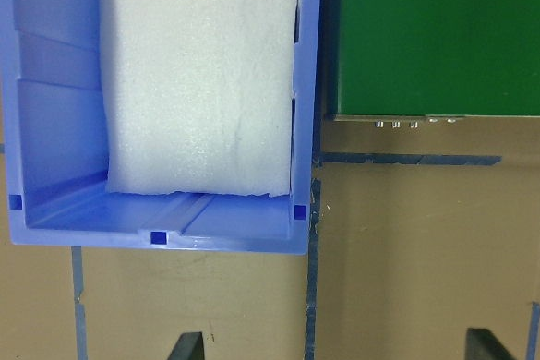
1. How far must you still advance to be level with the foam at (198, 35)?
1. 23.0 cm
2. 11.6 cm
1
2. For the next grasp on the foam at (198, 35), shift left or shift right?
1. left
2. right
1
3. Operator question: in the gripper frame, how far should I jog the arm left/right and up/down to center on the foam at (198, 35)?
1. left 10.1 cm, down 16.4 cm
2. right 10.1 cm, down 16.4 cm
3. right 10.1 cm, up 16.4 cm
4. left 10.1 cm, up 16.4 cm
4
